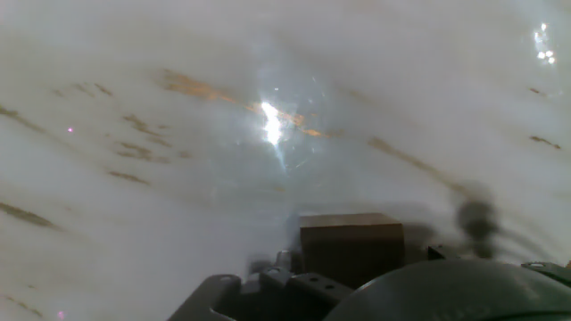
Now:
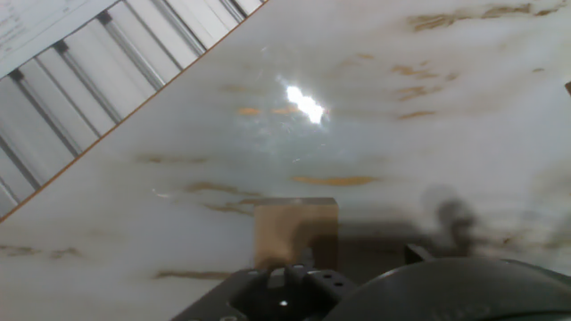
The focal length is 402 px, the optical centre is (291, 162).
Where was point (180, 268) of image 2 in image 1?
out of view
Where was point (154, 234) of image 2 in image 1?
out of view
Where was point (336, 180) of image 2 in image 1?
[11, 209]
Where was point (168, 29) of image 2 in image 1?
out of view
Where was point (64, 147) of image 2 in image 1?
out of view
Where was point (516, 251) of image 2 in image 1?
out of view
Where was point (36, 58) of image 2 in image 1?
out of view
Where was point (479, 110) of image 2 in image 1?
[196, 202]
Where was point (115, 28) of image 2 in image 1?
out of view
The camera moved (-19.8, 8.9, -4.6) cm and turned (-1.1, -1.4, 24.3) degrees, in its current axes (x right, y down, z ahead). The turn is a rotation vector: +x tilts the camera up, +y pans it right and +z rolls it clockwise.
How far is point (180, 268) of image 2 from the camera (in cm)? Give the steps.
In image 1: out of view, so can't triangulate
Depth ≈ 33.9 cm
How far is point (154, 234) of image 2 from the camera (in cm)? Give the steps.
In image 1: out of view, so can't triangulate
Depth ≈ 34.0 cm
